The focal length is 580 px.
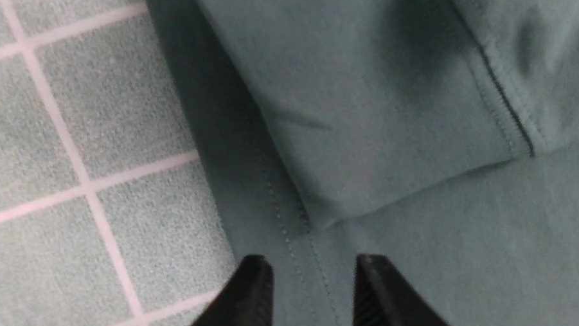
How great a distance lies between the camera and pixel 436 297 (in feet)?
0.549

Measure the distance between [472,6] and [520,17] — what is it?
1.3 cm

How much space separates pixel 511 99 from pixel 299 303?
0.082m

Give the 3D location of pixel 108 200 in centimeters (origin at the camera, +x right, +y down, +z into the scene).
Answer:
(-4.9, 1.0, 15.9)

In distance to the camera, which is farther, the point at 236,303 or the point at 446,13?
the point at 446,13

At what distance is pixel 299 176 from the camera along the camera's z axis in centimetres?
15.8

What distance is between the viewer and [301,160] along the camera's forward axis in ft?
0.516

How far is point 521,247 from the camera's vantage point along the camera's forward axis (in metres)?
0.165

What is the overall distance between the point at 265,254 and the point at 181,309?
0.095 ft

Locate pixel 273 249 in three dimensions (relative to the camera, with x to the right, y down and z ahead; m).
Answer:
(-0.004, 0.024, 0.163)

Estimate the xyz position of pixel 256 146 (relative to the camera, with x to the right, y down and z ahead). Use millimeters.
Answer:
(-9, -5, 157)

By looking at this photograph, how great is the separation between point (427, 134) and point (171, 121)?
69mm

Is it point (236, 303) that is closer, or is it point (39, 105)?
point (236, 303)

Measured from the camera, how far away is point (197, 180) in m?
0.159

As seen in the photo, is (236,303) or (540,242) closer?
(236,303)

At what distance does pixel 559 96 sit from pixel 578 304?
6.2cm

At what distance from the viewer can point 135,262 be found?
0.535 ft

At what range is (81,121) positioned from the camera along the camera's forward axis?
0.154m

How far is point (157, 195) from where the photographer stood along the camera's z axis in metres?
0.159

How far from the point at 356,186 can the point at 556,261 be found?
0.204 ft

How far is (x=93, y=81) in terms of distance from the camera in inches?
6.00
